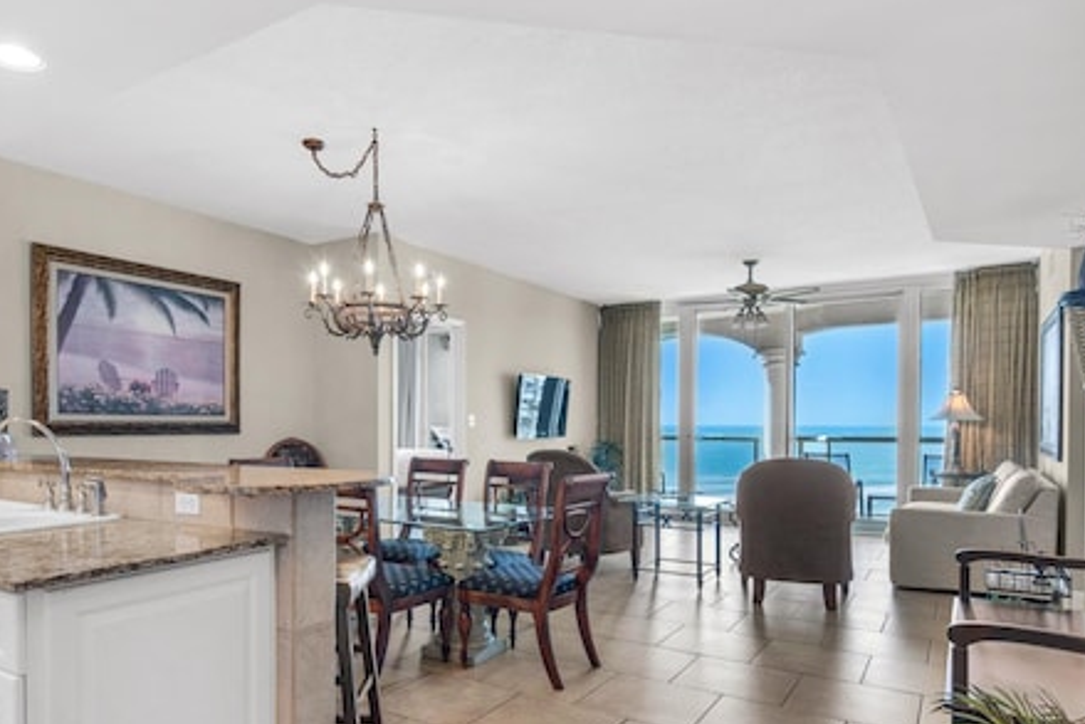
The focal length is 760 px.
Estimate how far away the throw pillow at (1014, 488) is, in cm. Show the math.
Endpoints: (1032, 469), (1000, 514)
Actual size ≈ 34.7 cm
Size in the image = √((1032 - 1000)² + (514 - 469)²) = 55 px
Depth = focal length · actual size / size in the image = 760 · 34.7 / 55 = 479.5 cm
